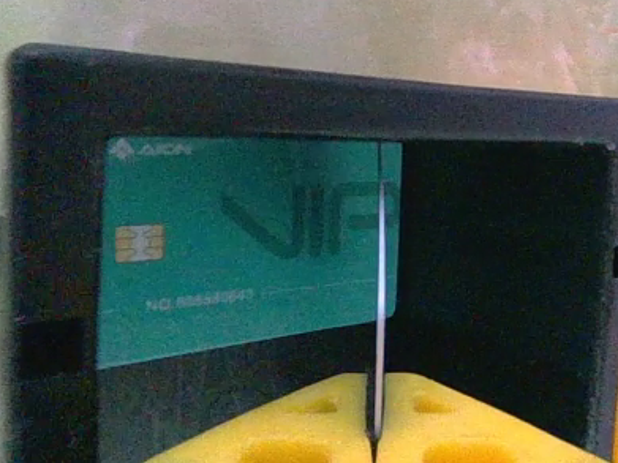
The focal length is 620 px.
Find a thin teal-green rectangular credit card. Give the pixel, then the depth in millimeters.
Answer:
(242, 255), 161 millimeters

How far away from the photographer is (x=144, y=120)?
0.08 meters

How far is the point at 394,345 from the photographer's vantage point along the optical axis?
189mm

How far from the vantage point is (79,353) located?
7.9 centimetres

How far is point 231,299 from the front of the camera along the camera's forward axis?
162 mm

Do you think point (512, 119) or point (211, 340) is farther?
point (211, 340)

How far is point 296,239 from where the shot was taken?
0.549 ft

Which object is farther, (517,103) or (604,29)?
(604,29)

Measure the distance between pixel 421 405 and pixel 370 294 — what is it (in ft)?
0.33

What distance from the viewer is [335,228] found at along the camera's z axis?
0.17m

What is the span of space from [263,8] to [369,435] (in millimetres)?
125

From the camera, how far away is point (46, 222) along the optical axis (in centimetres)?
7.4

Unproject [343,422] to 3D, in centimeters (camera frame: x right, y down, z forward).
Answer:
(0.4, 2.2, 7.5)

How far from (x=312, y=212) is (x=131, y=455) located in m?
0.08

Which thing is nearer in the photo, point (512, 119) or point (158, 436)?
point (512, 119)

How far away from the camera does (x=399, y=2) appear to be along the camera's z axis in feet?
0.60

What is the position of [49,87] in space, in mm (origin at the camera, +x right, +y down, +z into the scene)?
(-29, -16, 71)

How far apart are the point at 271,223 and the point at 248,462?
9.5 cm

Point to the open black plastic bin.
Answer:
(305, 89)
